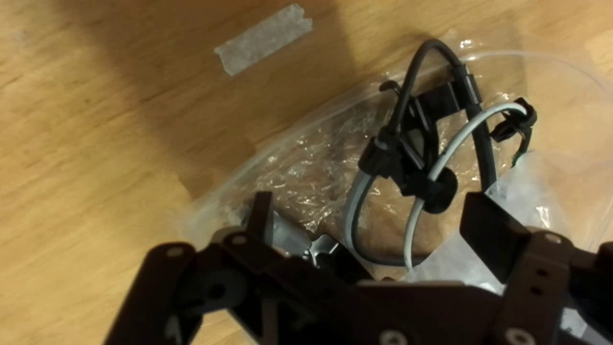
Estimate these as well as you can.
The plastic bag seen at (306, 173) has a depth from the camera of 0.196 m.
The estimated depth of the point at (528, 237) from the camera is 0.120 m.
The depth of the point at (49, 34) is 0.136 m.
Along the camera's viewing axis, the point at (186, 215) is 0.192 m out.
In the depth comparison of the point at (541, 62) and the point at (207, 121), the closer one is the point at (207, 121).
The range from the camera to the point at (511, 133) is 0.202 m.
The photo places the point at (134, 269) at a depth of 0.200 m.
